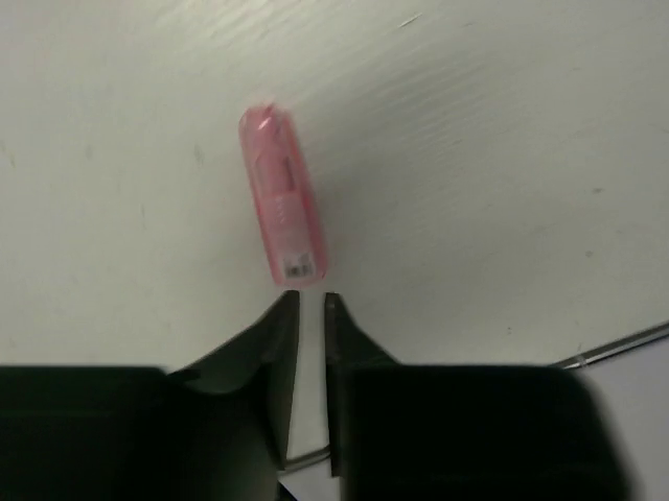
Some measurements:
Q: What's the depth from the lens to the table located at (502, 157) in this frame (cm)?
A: 18.7 cm.
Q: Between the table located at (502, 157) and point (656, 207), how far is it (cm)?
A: 8.7 cm.
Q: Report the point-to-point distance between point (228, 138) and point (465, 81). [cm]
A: 10.4 cm.
